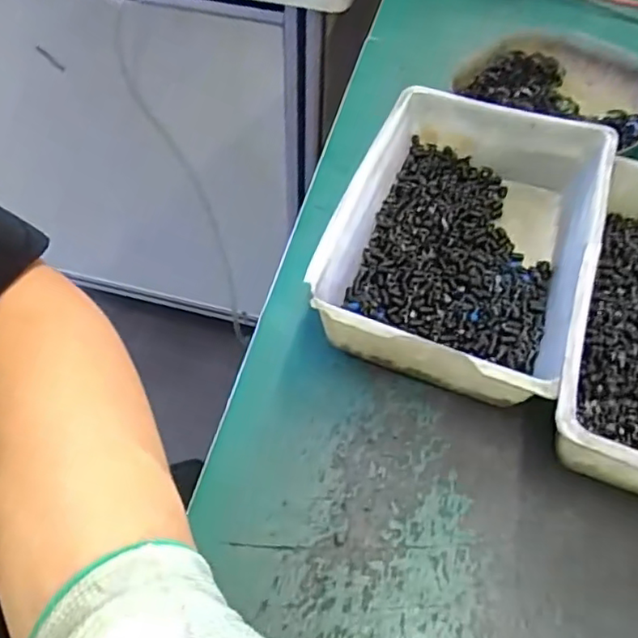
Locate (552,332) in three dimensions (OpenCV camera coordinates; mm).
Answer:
(129, 7, 333)

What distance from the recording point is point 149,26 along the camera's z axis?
667 mm

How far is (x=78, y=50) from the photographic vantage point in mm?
721

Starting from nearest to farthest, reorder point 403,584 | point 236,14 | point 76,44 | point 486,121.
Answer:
point 403,584 → point 486,121 → point 236,14 → point 76,44

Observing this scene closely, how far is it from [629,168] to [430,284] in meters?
0.14

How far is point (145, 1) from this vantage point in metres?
0.65

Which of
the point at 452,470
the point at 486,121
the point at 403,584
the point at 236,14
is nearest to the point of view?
the point at 403,584

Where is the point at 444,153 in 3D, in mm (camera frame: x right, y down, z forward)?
(87, -115, 419)

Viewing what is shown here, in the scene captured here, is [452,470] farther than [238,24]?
No

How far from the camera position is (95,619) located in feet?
0.53

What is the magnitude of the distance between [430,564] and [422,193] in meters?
0.23

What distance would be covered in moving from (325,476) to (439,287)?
131mm

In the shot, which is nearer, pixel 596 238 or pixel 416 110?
pixel 596 238

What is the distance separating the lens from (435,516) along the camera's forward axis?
29.5 centimetres

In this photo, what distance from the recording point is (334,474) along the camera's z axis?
30.8 cm

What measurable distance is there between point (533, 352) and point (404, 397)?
0.07 metres

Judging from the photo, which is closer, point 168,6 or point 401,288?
point 401,288

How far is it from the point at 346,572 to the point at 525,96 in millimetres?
365

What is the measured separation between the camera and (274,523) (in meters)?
0.29

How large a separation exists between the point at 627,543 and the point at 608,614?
35 mm

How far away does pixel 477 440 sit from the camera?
1.045ft

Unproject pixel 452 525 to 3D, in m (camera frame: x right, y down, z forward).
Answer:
(0.065, 0.100, 0.293)

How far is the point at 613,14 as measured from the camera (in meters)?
0.54
